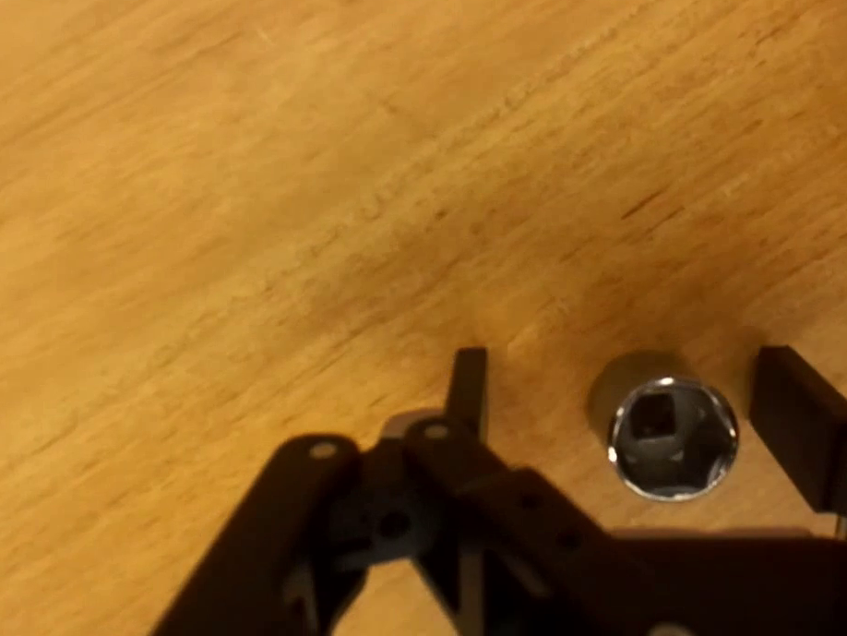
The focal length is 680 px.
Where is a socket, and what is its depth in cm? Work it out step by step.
Position in the image: (674, 438)
Opposite edges: (601, 374), (720, 480)
Apparent size = √((720 − 601)² + (480 − 374)²) = 159 px
True size ≈ 3.4 cm
Depth = focal length × true size ÷ apparent size = 680 × 3.4 ÷ 159 = 14.5 cm
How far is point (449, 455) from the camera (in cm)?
11.2
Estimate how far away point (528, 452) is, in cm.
16.1
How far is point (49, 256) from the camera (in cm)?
15.2
